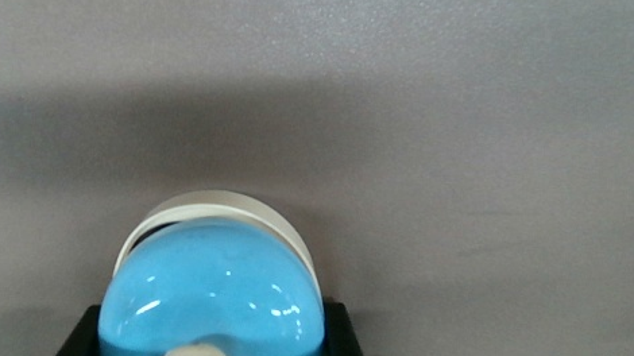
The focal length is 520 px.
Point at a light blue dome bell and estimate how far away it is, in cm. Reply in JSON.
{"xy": [212, 322], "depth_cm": 11.5}
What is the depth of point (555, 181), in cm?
14.7
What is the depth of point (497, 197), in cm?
14.8
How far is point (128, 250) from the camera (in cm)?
14.9
